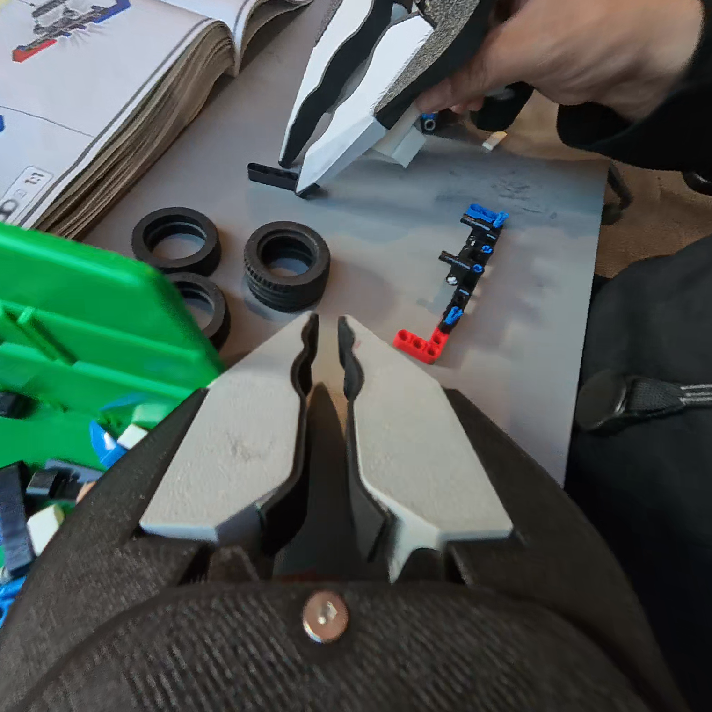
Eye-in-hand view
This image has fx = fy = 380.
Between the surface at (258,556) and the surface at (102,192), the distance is 21 cm.
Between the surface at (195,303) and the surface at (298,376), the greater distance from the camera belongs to the surface at (195,303).
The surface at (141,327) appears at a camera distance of 9 cm.
